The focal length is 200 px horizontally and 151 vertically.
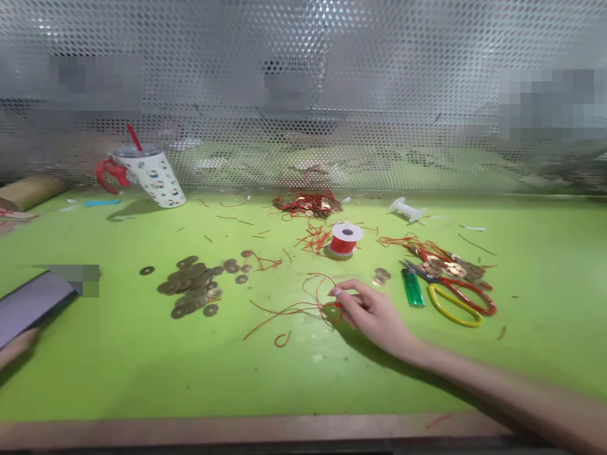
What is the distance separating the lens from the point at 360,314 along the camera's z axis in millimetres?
254

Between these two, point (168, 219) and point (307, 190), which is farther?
point (307, 190)

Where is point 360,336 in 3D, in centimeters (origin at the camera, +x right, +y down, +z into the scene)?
(8.0, 20.6, 28.4)

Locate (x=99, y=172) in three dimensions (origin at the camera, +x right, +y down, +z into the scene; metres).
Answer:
(-0.423, -0.153, 0.408)

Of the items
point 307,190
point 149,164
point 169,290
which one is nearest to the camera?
point 169,290

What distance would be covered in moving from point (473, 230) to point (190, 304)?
66.3 centimetres

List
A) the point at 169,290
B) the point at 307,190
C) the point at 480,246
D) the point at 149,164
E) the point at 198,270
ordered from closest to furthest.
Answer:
the point at 169,290 → the point at 198,270 → the point at 149,164 → the point at 480,246 → the point at 307,190

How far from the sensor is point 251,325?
0.29 metres

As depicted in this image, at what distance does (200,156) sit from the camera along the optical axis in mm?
722

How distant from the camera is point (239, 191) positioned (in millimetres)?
616

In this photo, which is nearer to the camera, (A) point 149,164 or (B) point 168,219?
(A) point 149,164

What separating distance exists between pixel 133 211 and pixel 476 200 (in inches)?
38.32

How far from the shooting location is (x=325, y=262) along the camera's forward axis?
399 millimetres

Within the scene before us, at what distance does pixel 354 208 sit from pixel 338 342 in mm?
420

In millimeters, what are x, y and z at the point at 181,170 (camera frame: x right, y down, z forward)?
(-419, -261, 680)

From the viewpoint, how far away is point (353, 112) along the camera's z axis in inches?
34.41

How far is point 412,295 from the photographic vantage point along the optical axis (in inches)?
13.43

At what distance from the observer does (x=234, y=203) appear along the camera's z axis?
0.56 meters

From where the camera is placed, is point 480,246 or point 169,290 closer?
point 169,290

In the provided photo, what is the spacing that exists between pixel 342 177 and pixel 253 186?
12.69 inches

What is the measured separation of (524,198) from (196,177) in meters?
1.08

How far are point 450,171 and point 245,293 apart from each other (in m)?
1.00

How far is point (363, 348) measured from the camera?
0.27 metres
